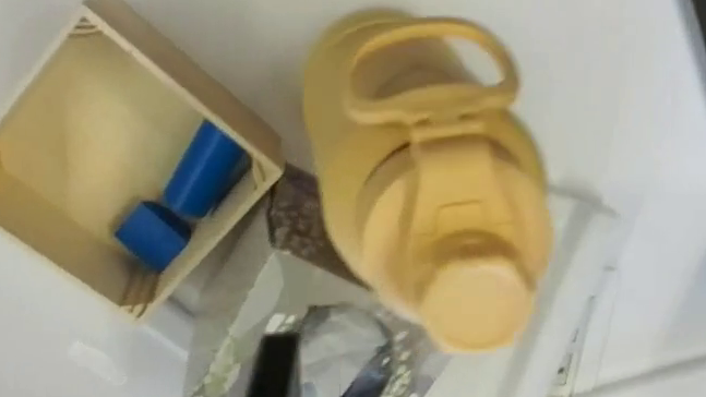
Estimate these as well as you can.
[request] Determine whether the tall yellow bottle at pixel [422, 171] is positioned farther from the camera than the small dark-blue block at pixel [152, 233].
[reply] Nope
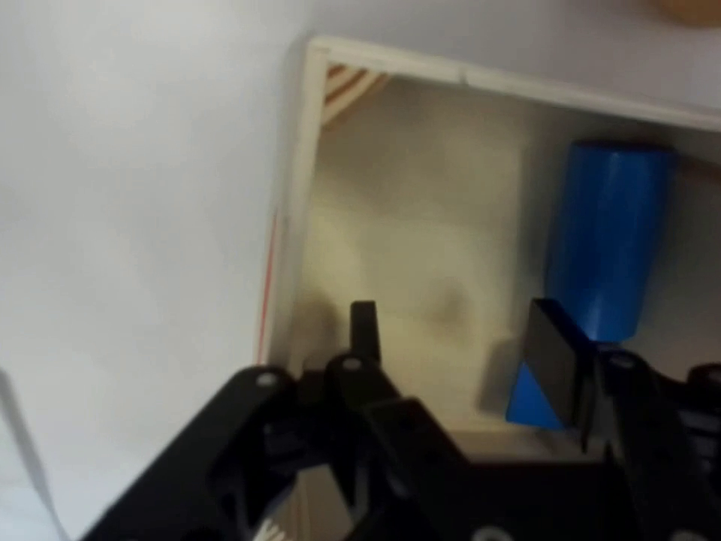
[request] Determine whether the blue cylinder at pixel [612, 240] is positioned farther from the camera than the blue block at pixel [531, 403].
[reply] Nope
